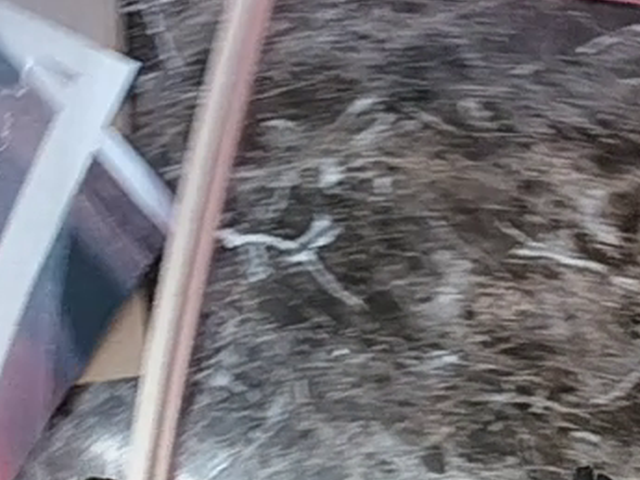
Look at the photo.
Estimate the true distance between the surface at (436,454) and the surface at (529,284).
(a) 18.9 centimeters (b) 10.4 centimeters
b
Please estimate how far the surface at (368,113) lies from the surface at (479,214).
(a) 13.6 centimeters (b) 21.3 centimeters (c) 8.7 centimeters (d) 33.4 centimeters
c
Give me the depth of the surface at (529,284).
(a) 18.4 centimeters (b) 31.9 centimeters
b
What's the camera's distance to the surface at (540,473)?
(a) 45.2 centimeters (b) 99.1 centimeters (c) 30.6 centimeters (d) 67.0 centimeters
c
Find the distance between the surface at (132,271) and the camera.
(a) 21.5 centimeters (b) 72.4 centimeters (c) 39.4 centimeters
c
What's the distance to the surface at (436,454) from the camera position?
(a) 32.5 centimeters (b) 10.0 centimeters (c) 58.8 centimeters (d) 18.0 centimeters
a
